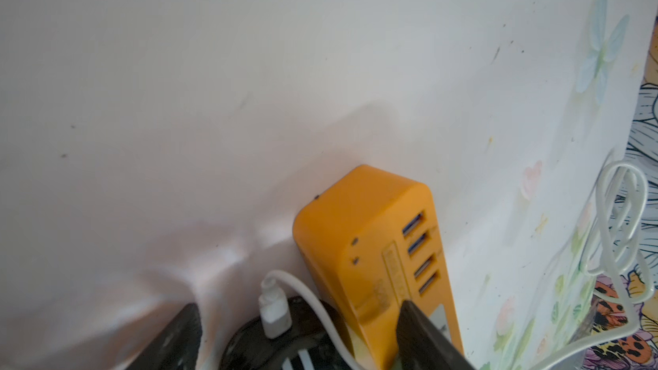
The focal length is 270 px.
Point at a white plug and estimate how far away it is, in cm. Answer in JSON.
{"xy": [275, 310], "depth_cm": 9.8}
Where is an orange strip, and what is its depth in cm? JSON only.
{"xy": [366, 234], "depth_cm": 9.4}
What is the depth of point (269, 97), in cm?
9.5
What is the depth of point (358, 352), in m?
0.109
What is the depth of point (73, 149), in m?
0.071
